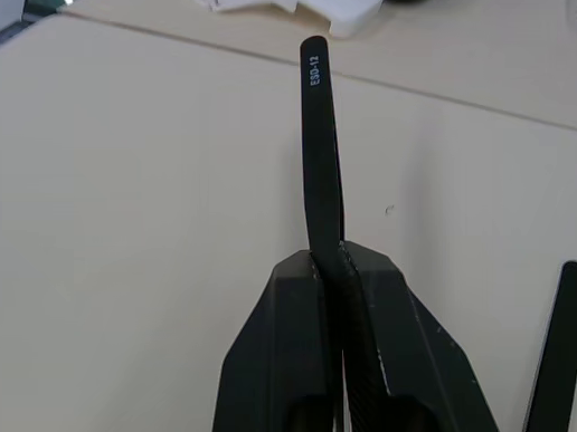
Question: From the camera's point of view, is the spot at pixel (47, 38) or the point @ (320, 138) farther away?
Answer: I'd go with the spot at pixel (47, 38).

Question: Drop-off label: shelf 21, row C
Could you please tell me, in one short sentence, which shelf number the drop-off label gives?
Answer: The drop-off label gives shelf 21.

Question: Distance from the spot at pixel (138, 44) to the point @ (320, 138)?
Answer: Approximately 17.4 cm.

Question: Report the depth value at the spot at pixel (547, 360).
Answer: The spot at pixel (547, 360) sits about 12.4 cm away.

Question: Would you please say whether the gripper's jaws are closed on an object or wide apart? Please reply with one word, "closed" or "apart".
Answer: closed

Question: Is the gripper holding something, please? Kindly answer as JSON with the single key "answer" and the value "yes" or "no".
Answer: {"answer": "yes"}

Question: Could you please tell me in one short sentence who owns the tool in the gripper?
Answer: I'm sorry, but the photo can't show who owns it.

